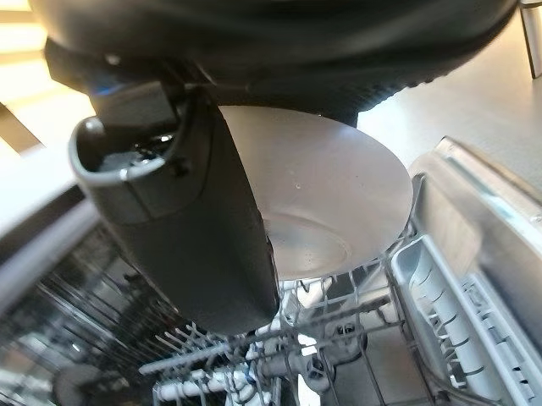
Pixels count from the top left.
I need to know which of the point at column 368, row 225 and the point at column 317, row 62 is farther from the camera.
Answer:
the point at column 368, row 225
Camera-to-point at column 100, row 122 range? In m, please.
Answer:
0.05 m
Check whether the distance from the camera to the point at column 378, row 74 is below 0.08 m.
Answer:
yes
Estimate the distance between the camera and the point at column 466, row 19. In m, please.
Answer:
0.05 m
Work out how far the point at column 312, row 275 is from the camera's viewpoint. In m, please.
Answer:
0.16 m
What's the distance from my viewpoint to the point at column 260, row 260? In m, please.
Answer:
0.08 m
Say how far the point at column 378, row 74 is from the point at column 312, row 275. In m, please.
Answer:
0.13 m
